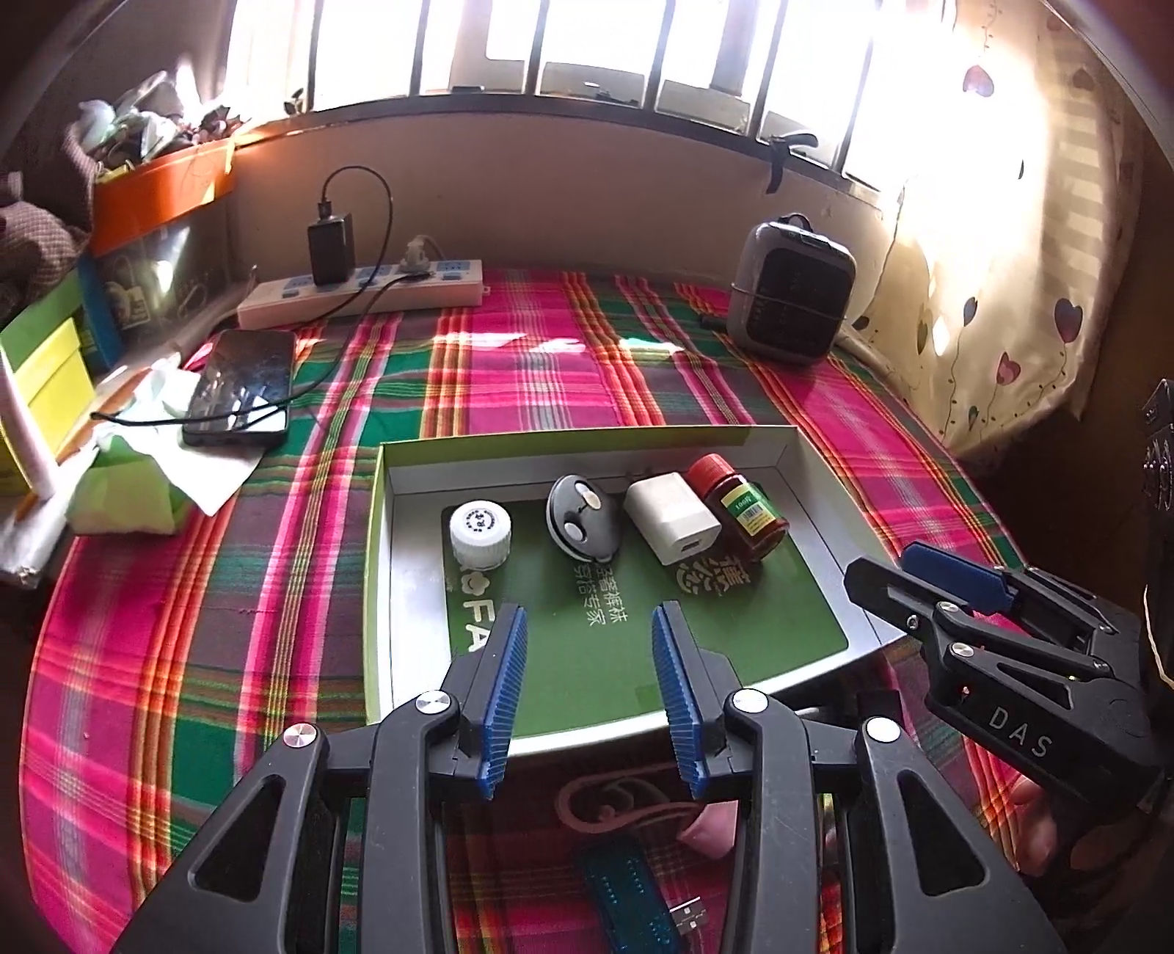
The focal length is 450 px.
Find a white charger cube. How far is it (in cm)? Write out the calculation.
Pixel: (672, 518)
Edges: (645, 479), (698, 554)
Apparent size = √((698 − 645)² + (554 − 479)²) = 92 px
Actual size ≈ 4.5 cm
Distance from the camera = focal length × actual size / apparent size = 450 × 4.5 / 92 = 22.0 cm
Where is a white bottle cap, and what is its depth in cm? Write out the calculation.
Pixel: (479, 534)
Edges: (480, 500), (480, 571)
Apparent size = 571 − 500 = 71 px
Actual size ≈ 3.2 cm
Distance from the camera = focal length × actual size / apparent size = 450 × 3.2 / 71 = 20.3 cm
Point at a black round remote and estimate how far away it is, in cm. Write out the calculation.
Pixel: (584, 519)
Edges: (547, 499), (619, 545)
Apparent size = √((619 − 547)² + (545 − 499)²) = 85 px
Actual size ≈ 4.0 cm
Distance from the camera = focal length × actual size / apparent size = 450 × 4.0 / 85 = 21.2 cm
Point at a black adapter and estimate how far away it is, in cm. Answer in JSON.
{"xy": [330, 251], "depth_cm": 32.6}
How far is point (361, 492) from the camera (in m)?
0.217
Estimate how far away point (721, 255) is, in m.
0.513
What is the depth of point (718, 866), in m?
0.120
